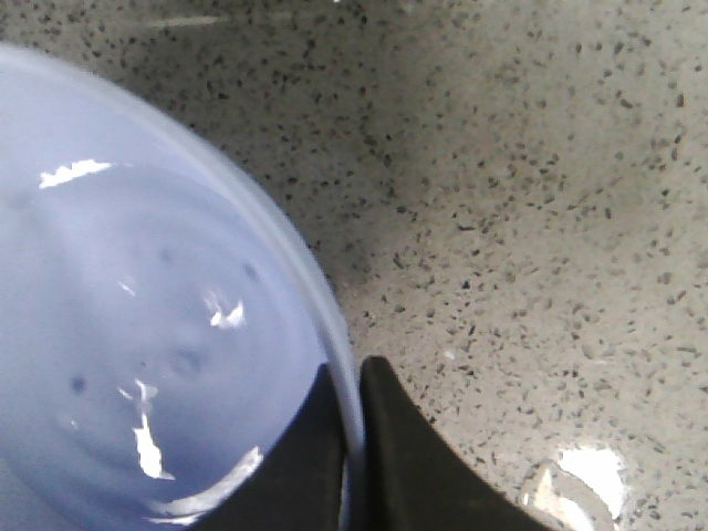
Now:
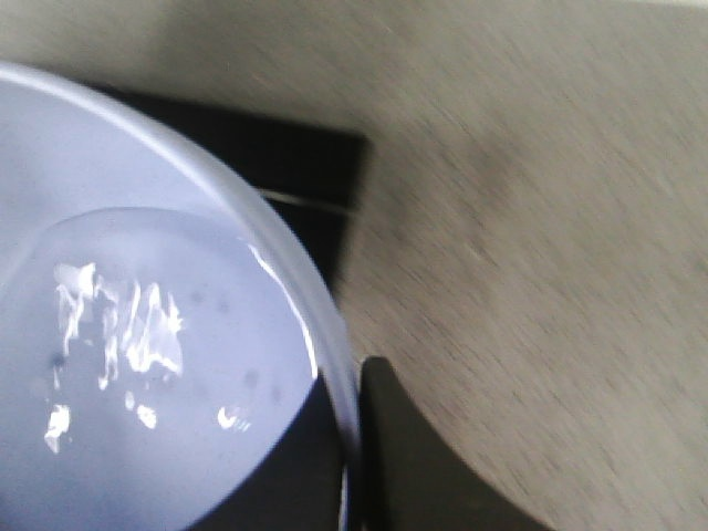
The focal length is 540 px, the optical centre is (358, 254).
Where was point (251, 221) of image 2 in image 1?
moved
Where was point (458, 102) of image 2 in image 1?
out of view
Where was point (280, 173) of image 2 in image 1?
out of view
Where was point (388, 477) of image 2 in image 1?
on the gripper
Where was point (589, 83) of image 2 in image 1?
out of view
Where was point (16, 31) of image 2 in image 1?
out of view
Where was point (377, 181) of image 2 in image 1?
out of view
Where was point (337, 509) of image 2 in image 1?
on the gripper
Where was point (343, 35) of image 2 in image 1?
out of view
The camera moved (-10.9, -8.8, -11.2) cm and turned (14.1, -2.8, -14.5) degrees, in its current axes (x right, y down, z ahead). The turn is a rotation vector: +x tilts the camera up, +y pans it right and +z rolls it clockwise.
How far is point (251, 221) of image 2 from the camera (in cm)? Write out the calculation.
In image 1: it moved, so can't triangulate
Depth by eye ≈ 10.6 cm
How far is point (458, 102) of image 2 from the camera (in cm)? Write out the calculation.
In image 1: out of view, so can't triangulate
Depth by eye ≈ 32.5 cm
